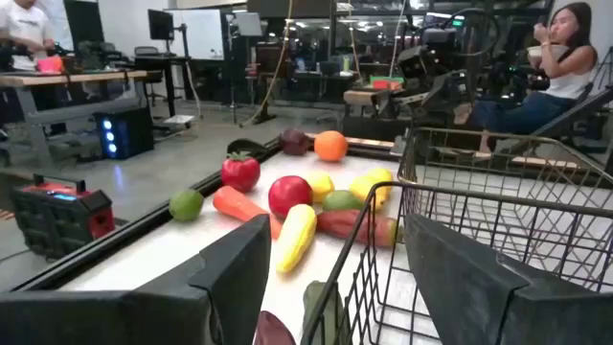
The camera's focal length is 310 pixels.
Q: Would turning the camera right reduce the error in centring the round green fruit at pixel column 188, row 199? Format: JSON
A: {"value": "no"}
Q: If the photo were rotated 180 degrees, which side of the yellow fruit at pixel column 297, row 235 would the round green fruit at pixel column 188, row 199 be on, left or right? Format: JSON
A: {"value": "right"}
